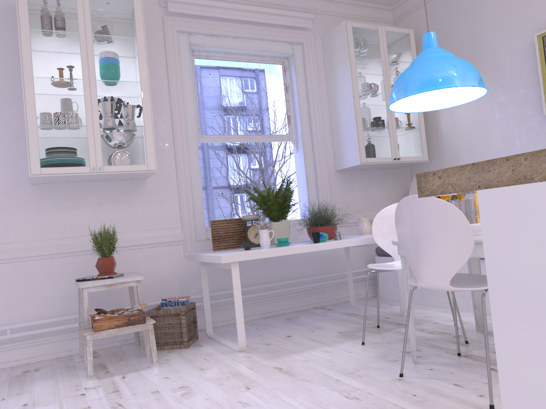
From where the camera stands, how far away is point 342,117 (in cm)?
440

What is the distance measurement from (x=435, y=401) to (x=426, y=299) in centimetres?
205

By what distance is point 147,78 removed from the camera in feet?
11.2

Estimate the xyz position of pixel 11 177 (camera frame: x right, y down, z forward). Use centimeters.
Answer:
(-184, -19, 333)

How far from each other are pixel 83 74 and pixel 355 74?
2294mm

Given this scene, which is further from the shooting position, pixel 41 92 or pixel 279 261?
pixel 279 261

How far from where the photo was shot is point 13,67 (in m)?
3.39

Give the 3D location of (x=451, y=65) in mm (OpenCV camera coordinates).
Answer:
(971, -756, 2573)

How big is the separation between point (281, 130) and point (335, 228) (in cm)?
131

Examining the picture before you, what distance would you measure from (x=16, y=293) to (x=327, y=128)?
2953mm

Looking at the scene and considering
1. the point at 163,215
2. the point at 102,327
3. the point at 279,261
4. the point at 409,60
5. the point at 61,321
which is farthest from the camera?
the point at 409,60

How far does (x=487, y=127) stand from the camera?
4099 millimetres

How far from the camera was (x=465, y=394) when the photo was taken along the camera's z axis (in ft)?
6.41

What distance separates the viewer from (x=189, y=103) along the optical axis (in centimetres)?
399

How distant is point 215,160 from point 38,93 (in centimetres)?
453

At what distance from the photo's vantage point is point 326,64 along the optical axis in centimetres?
457

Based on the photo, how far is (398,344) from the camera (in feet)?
9.16

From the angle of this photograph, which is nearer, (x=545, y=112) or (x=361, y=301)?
(x=545, y=112)

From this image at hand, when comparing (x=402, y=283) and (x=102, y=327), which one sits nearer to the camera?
(x=102, y=327)

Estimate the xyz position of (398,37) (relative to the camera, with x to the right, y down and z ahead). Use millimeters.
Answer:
(1201, -1599, 4523)

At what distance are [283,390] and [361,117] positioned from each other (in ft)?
8.94

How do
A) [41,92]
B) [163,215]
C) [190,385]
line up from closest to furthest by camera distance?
[190,385], [41,92], [163,215]

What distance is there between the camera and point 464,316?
3.33 m
